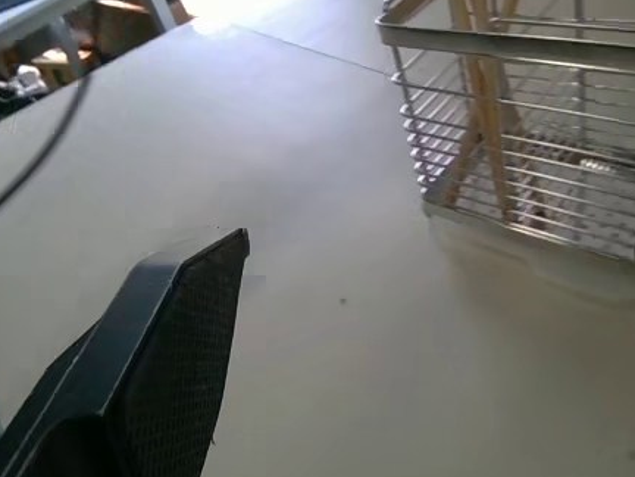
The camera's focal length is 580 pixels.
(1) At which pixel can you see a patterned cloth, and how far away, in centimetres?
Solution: Not in frame
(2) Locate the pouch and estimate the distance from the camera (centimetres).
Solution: Not in this picture
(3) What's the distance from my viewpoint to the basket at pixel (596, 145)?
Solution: Around 35.3 cm
